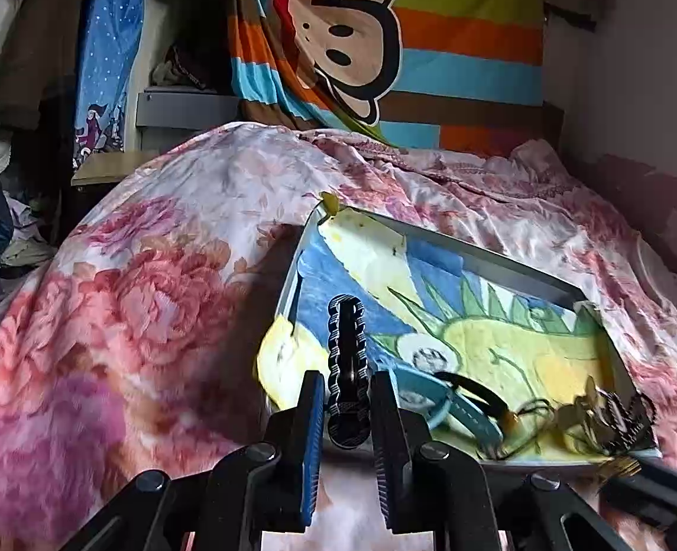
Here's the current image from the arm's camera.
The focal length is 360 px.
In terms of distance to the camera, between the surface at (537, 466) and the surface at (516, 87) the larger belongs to the surface at (516, 87).
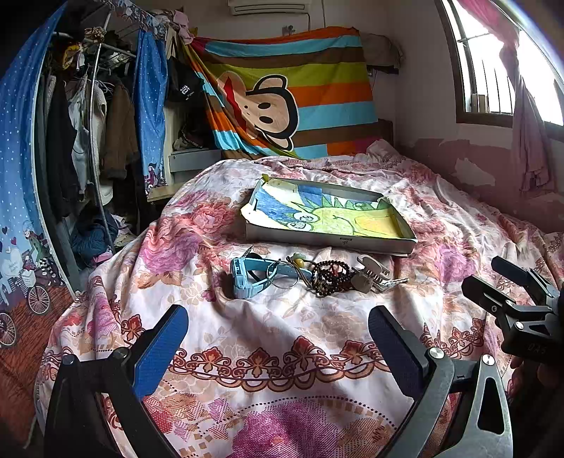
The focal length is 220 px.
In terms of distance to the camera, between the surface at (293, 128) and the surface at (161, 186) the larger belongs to the surface at (293, 128).
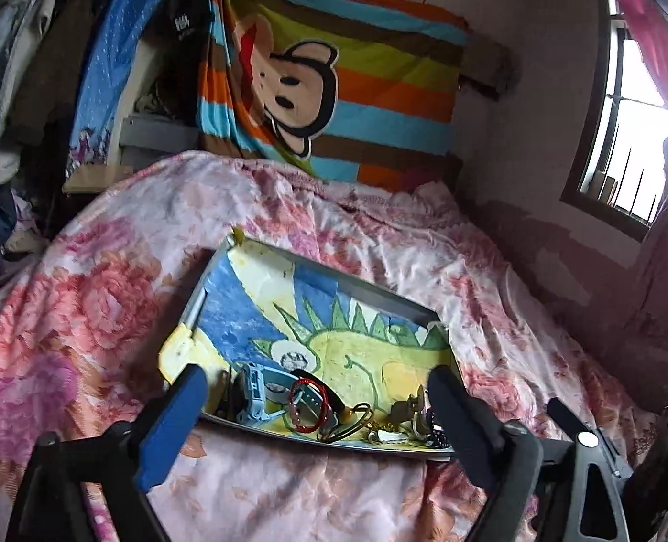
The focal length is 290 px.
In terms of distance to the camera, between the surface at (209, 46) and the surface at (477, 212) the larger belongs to the surface at (477, 212).
